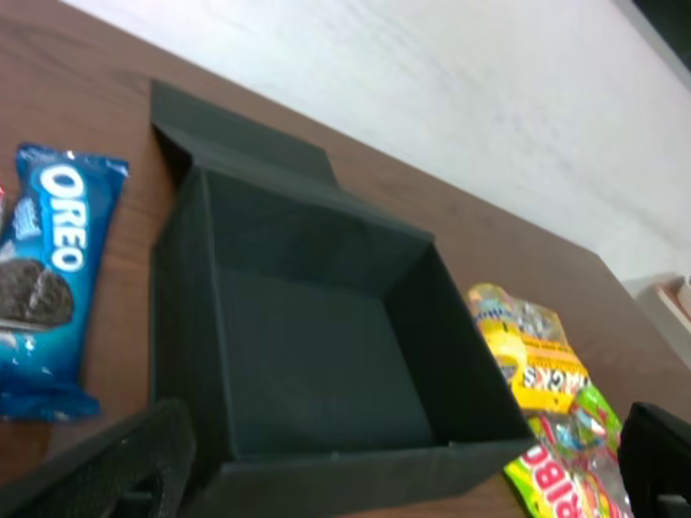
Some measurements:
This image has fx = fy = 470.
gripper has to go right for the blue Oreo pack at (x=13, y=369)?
no

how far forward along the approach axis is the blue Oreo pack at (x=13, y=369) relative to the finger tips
around 0.072 meters

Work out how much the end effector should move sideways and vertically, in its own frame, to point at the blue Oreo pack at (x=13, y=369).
left by 0.151 meters, down by 0.045 meters

